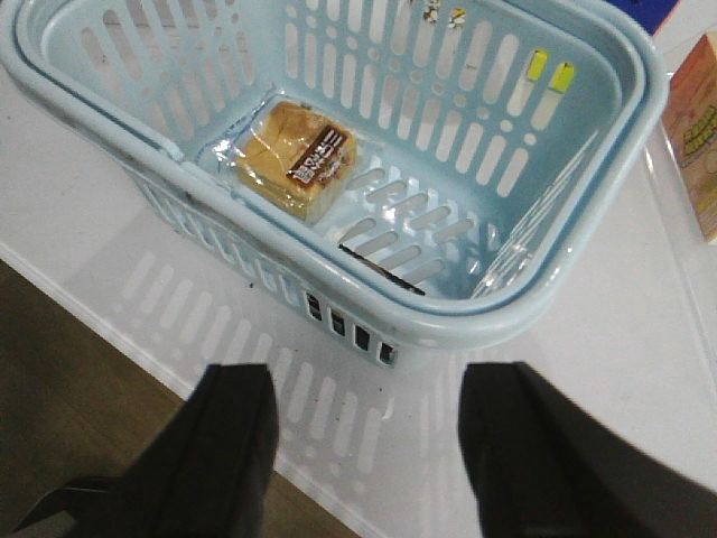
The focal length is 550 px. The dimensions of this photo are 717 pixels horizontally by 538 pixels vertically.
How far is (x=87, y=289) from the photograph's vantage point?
418 millimetres

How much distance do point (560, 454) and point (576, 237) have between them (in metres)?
0.172

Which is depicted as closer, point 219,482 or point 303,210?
point 219,482

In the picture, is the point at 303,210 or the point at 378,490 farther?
the point at 303,210

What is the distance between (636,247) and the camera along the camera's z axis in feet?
1.502

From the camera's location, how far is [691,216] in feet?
1.552

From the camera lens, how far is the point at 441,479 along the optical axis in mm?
369

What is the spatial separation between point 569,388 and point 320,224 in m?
0.224

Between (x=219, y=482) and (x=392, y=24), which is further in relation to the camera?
(x=392, y=24)

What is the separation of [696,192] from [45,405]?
4.001 feet

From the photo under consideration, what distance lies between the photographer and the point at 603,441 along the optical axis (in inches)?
3.25

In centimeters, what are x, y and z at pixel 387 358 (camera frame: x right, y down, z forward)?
(2.2, 7.0, 37.7)

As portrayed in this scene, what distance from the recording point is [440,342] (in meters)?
0.221

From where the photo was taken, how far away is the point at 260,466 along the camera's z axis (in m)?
0.096

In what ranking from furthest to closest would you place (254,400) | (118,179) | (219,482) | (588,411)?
1. (118,179)
2. (588,411)
3. (254,400)
4. (219,482)

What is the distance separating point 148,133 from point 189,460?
0.203 meters

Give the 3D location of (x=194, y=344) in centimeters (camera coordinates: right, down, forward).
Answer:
(-11.7, 6.4, 40.2)

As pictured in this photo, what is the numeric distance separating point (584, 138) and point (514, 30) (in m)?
0.077

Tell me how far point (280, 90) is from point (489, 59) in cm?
21.0

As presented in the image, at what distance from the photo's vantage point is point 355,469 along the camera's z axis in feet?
1.213

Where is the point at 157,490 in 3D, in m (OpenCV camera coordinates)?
(-0.028, 0.033, 0.078)

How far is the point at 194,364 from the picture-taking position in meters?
0.396

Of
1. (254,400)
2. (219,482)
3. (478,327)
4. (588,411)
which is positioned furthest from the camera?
(588,411)
